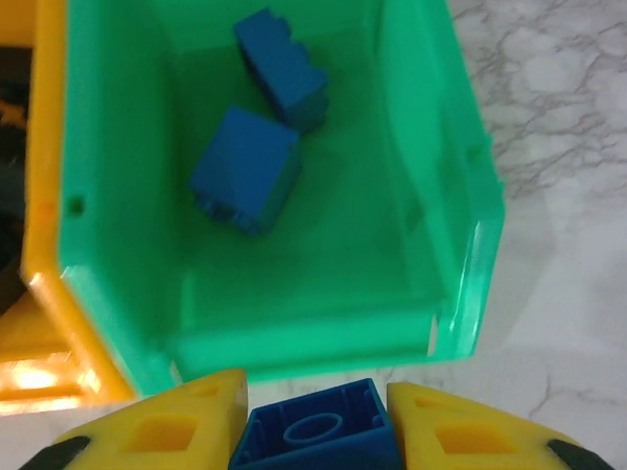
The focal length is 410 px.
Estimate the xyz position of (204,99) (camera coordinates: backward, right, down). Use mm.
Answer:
(-208, -55, -68)

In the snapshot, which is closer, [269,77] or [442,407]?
[442,407]

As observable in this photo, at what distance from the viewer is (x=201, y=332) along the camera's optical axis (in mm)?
134

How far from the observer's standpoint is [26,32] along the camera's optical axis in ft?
0.626

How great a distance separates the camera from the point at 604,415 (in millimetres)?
165

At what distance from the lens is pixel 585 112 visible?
0.652 ft

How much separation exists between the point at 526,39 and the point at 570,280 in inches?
4.94

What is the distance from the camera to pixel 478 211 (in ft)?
0.373

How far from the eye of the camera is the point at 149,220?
15.3 centimetres

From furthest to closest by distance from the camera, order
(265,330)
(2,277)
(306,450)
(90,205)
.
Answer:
(2,277) → (265,330) → (90,205) → (306,450)

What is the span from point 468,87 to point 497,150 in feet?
0.286

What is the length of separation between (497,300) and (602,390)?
5.4 cm

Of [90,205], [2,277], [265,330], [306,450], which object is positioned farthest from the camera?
[2,277]

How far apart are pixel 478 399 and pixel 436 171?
100mm

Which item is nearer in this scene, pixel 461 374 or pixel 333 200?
pixel 461 374

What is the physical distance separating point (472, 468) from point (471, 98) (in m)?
0.099

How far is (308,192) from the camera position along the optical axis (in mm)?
194

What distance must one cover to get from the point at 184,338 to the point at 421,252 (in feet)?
0.305

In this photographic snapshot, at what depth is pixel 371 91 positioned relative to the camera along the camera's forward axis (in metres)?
0.205

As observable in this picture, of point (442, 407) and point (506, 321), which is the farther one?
point (506, 321)

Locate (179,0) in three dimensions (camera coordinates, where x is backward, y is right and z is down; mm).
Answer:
(-187, -61, -107)

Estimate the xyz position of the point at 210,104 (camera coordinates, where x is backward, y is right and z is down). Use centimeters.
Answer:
(-20.7, -5.2, -6.5)

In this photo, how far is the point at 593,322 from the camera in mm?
174
